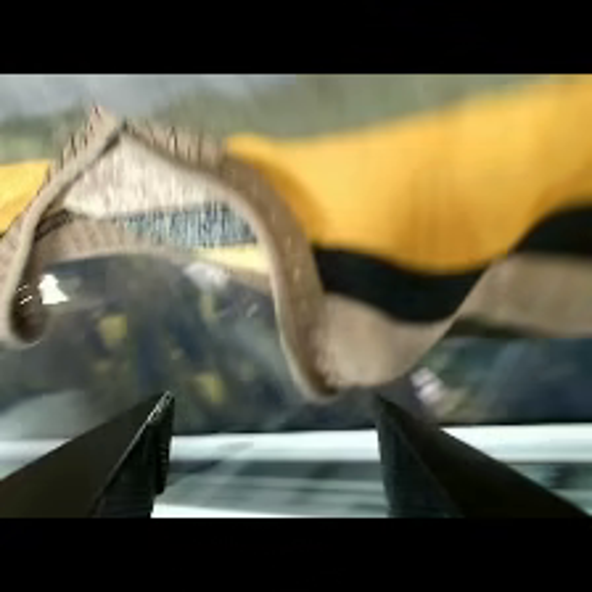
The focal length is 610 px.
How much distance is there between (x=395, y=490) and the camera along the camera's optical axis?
0.145 metres

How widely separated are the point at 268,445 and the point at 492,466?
0.149m

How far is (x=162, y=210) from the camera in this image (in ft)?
0.734

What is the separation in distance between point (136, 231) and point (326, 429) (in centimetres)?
10.7

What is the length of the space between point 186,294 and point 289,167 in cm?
7.5

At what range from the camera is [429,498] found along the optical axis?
0.122 meters

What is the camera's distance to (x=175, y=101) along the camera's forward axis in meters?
0.198

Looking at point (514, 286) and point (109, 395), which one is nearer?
point (514, 286)

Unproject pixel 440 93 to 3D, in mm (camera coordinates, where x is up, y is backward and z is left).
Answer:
(59, -152, -46)

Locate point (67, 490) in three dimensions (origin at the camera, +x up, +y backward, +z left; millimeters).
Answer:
(-28, -106, 33)

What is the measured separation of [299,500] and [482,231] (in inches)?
5.92

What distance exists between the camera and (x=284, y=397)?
239 mm

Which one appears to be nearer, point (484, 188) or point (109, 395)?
point (484, 188)

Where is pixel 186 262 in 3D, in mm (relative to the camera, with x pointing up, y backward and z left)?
(25, -231, 27)

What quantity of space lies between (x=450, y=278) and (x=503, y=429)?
0.053 meters

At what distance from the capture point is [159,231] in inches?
9.09

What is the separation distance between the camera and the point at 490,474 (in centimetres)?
11.4

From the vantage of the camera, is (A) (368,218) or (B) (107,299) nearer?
(A) (368,218)

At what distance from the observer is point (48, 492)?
0.104 m

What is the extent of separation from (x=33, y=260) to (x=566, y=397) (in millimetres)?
231

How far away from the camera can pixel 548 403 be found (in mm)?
177
